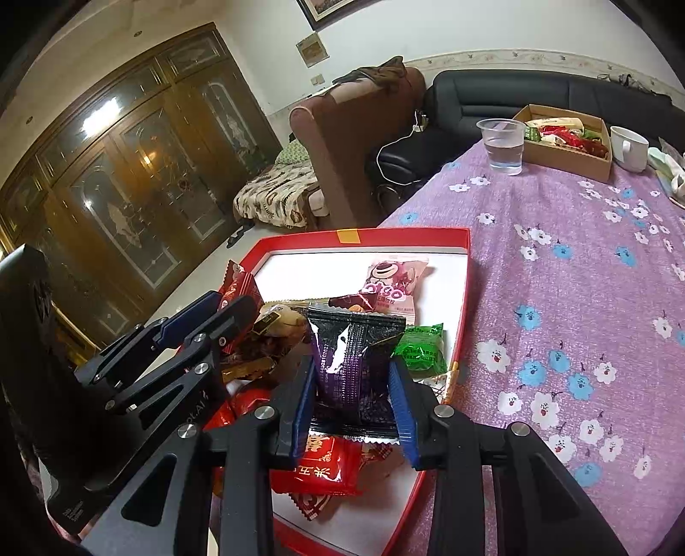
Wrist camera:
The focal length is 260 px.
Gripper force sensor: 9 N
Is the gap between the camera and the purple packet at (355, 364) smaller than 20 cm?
Yes

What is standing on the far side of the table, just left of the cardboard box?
A clear cup of water

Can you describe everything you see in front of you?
My gripper is over a red-rimmed white box of wrapped snacks, with a dark shiny packet between its jaws. Beside it is a table with a purple flowered cloth, holding a clear cup, a cardboard box of packets and a white mug. Behind are a black sofa, a brown armchair and large wooden doors with glass panels.

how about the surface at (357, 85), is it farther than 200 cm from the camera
No

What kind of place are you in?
I'm in a living room, beside a table covered with a flowered cloth.

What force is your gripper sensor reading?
9 N

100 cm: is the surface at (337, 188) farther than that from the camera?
Yes

